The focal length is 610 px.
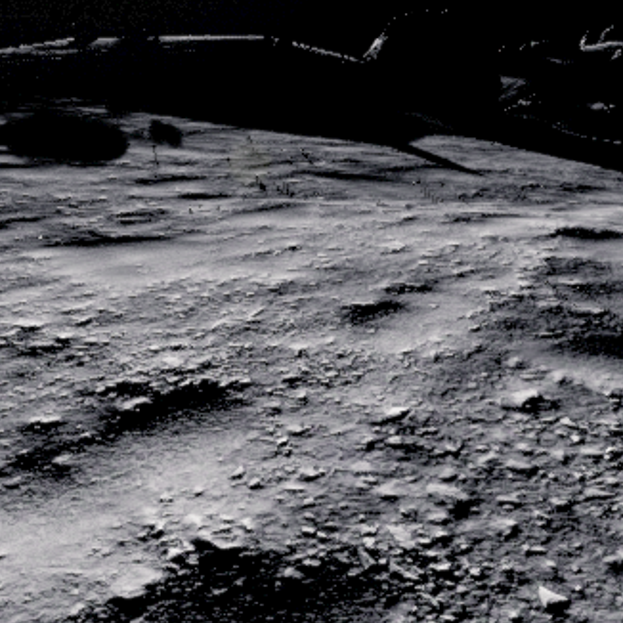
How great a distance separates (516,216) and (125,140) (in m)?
7.21

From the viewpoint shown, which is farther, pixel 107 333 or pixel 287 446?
pixel 107 333

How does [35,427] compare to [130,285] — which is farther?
[130,285]

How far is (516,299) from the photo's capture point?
352 centimetres

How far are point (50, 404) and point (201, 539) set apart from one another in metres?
1.13

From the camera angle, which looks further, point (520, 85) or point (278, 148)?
point (520, 85)

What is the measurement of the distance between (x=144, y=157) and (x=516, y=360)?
751 cm

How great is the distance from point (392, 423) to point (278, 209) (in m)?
4.15

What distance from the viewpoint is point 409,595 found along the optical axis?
164 centimetres

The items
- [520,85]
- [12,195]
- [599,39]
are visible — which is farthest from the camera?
[599,39]

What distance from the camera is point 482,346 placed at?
296 cm

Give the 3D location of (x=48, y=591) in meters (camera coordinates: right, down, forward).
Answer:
(-0.70, 0.74, 1.63)

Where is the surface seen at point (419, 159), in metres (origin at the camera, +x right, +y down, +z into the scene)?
(1.75, -2.51, 9.97)

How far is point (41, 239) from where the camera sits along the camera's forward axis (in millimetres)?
5304

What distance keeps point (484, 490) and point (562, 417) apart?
23.8 inches

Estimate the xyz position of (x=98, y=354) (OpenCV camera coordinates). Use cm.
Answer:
(-106, 21, 300)

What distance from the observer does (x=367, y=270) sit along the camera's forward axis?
4.08 metres

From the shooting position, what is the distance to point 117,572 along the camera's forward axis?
1686mm

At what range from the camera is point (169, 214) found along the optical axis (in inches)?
243

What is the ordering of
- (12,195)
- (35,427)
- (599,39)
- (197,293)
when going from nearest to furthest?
(35,427) < (197,293) < (12,195) < (599,39)

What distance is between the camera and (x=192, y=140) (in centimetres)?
1044

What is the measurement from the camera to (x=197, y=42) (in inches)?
794

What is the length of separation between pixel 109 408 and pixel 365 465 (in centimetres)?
110
